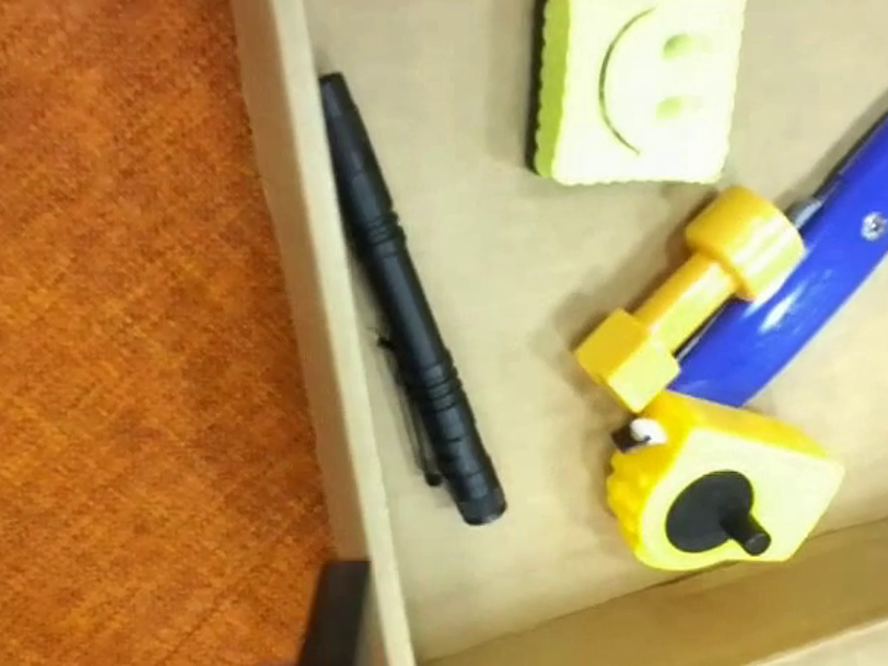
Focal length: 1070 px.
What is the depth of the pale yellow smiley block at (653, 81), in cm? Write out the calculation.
True size ~ 5.4 cm
Opposite edges: (538, 74), (736, 86)
Size in pixels = sqrt((736 - 538)**2 + (86 - 74)**2) = 198 px
Depth = focal length * true size / size in pixels = 1070 * 5.4 / 198 = 29.2 cm
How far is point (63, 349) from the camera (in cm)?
28.0
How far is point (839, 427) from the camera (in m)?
0.368
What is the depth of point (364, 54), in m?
0.266
